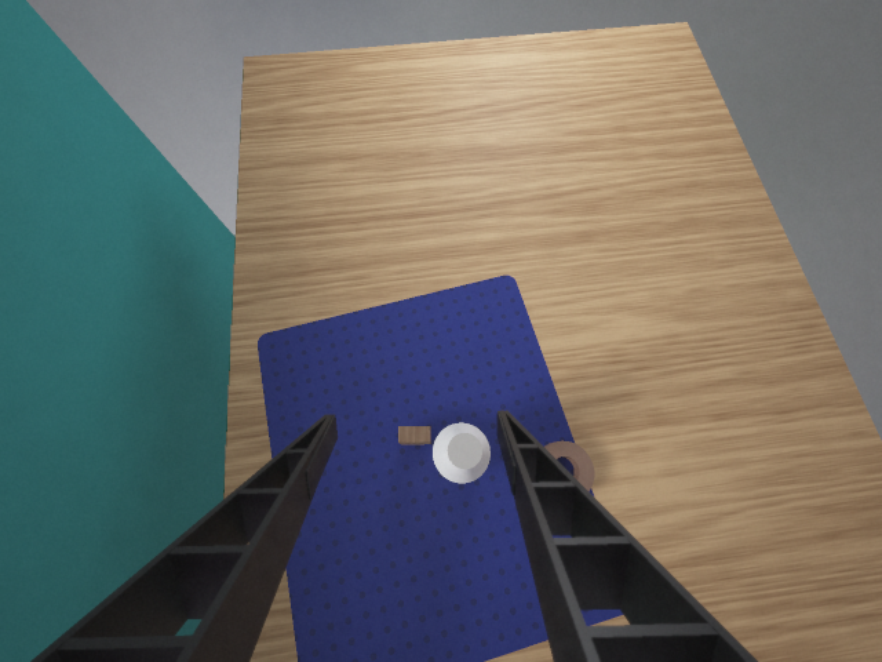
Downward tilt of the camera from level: 71°
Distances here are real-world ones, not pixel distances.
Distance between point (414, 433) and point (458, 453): 12 centimeters
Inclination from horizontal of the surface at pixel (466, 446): 0°
